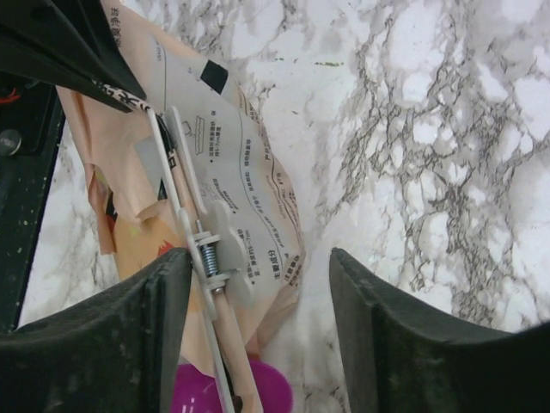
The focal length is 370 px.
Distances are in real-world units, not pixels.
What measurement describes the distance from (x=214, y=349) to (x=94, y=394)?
103mm

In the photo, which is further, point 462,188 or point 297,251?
point 462,188

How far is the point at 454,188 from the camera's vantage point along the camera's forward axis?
1.024 feet

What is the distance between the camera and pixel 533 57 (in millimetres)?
329

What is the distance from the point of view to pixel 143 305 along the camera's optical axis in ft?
0.31

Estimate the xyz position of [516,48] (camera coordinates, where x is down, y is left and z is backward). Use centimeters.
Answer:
(-14.1, -21.7, -33.3)

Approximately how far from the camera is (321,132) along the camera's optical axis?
342mm

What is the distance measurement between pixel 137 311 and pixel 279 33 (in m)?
0.35

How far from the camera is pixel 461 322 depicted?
78 mm

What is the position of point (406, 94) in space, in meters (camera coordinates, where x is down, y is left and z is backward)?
(-0.102, -0.119, -0.338)

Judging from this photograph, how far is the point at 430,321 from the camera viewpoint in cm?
7.6

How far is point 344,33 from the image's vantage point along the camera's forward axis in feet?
1.19

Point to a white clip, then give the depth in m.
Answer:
[209,236], 0.174 m

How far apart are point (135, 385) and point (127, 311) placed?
1.9 cm

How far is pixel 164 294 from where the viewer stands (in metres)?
0.11

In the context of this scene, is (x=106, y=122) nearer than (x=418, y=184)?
Yes

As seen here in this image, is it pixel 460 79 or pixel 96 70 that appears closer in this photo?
pixel 96 70

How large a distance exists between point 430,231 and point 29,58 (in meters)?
0.29
